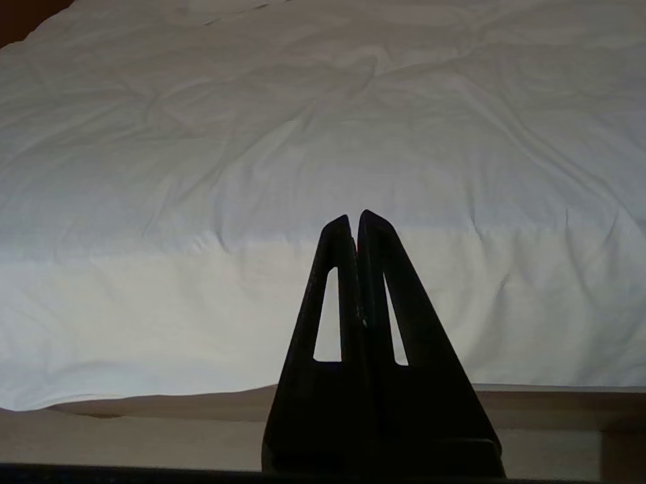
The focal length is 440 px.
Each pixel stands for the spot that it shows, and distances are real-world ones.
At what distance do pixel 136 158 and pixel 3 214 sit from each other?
0.500 feet

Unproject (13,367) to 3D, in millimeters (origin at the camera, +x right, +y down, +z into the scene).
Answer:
(-406, 165, 562)

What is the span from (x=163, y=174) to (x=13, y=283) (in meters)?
0.201

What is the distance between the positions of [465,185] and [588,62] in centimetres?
24.8

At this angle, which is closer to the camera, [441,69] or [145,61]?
[441,69]

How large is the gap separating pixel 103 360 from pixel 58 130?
30.0 cm

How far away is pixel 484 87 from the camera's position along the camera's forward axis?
478 millimetres

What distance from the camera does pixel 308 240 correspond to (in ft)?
1.297

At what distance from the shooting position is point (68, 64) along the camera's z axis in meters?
0.747

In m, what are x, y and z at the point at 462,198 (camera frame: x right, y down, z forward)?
(0.121, -0.038, 0.385)

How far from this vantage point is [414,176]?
403 millimetres

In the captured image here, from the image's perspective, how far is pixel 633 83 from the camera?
444mm

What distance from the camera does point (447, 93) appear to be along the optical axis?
0.480 metres

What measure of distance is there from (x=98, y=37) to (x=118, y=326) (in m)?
0.638

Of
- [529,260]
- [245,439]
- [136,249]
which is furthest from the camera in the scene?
[245,439]

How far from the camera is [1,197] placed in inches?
18.73

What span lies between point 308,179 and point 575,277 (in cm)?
24.9

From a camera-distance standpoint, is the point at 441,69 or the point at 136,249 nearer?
the point at 136,249

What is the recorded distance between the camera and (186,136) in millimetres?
495

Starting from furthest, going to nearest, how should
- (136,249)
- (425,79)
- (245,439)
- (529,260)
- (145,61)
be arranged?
1. (245,439)
2. (145,61)
3. (425,79)
4. (136,249)
5. (529,260)

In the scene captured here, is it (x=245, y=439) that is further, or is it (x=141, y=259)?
(x=245, y=439)

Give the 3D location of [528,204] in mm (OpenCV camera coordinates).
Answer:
(173, -32, 373)

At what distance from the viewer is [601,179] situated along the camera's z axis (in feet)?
1.211
